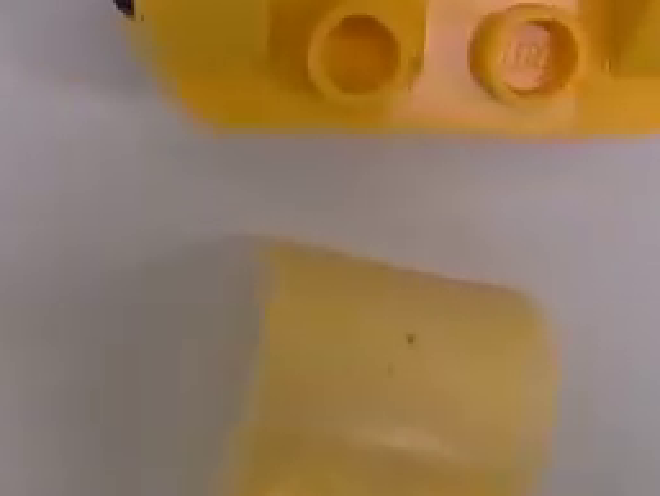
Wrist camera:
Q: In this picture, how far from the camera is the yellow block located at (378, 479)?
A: About 3.9 in.
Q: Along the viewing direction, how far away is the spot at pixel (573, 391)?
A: About 4.9 in.
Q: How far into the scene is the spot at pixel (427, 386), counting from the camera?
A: About 3.9 in.
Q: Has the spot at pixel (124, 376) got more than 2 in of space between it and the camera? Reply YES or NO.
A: YES.
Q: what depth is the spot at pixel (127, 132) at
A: About 4.5 in.
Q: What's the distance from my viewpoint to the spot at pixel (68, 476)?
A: About 4.9 in.
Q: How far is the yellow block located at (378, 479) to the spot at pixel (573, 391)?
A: About 1.4 in.
